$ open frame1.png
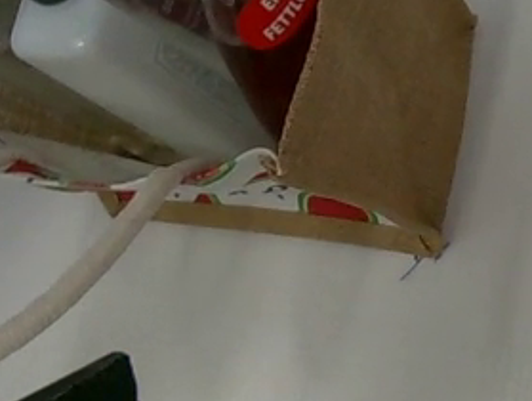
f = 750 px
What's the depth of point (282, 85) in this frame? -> 12 inches.
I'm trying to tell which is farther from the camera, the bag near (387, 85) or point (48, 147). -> Point (48, 147).
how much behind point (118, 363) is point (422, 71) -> 8 inches.
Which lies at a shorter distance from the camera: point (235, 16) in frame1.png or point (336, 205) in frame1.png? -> Point (235, 16) in frame1.png.
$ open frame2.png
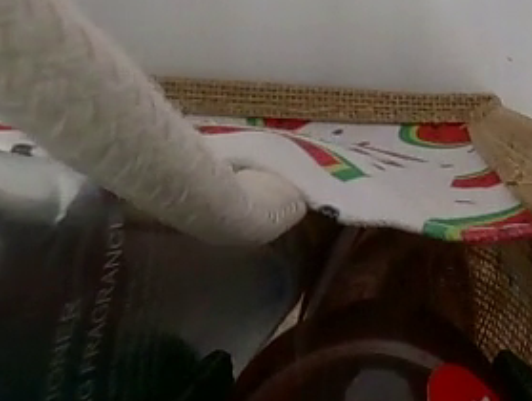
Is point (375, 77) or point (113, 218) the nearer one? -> Point (113, 218).
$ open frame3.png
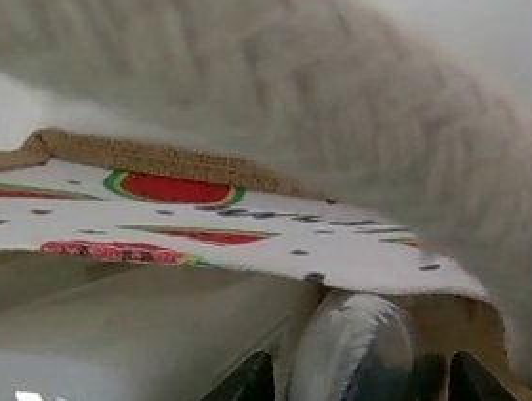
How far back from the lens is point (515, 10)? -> 10 inches.
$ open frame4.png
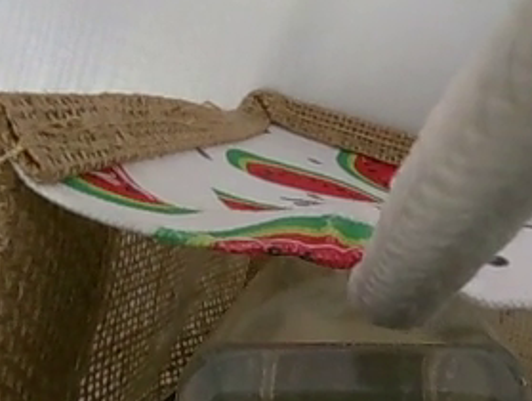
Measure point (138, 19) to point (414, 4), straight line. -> 4 inches.
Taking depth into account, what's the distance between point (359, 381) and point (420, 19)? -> 7 inches.
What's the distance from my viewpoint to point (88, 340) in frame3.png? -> 5 inches.
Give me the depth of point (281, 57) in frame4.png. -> 10 inches.
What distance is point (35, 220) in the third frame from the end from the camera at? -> 4 inches.
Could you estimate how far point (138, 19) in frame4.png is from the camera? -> 10 inches.
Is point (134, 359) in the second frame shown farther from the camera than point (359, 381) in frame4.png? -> Yes.
